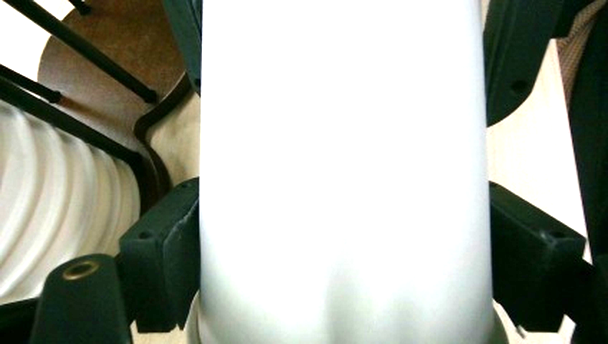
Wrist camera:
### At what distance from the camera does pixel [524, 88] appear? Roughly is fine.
That's 6 cm.

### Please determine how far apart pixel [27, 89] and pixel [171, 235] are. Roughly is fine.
It's about 18 cm.

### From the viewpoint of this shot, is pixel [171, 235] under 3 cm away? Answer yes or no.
No.

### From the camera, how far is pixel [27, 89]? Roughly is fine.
That's 17 cm.

